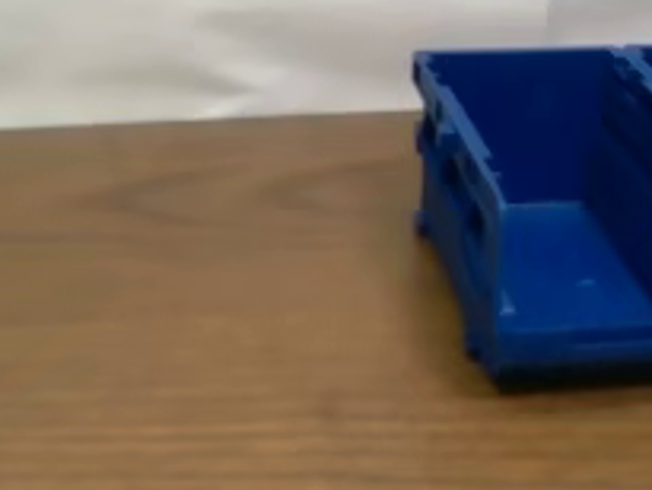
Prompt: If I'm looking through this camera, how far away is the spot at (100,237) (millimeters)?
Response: 499 mm.

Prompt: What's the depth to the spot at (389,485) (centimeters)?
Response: 35 cm.

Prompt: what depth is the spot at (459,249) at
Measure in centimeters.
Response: 42 cm.

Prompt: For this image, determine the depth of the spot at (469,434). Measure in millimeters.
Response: 375 mm.

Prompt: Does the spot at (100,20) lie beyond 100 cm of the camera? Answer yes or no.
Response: No.

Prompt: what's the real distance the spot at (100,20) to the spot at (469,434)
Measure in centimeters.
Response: 33 cm.

